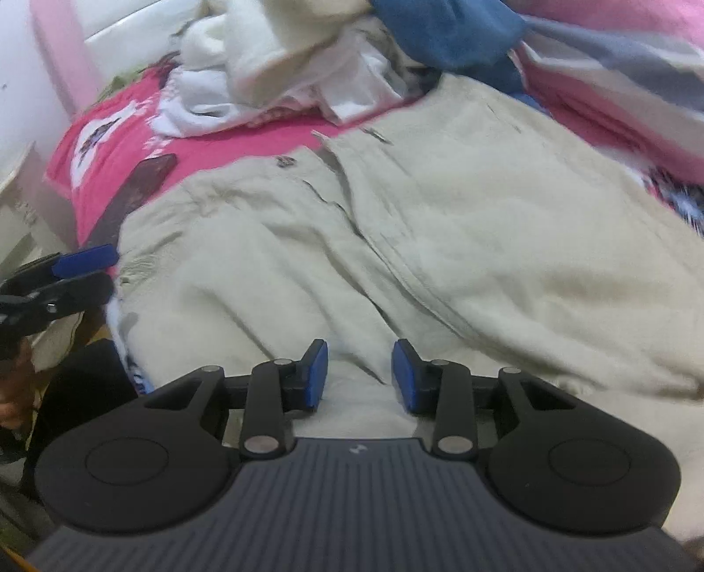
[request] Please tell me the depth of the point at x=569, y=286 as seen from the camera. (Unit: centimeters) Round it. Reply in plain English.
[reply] The point at x=569, y=286 sits 16 cm from the camera.
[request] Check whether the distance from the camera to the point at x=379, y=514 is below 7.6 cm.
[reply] yep
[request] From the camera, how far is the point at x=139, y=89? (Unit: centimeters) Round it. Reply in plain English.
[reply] From the viewpoint of this photo, the point at x=139, y=89 is 57 cm away.
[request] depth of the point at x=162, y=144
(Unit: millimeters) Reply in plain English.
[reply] From the lens, the point at x=162, y=144 is about 367 mm away.
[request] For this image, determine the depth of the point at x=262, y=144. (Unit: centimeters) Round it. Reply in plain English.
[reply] The estimated depth of the point at x=262, y=144 from the camera is 33 cm.
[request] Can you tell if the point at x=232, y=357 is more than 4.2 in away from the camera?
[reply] yep
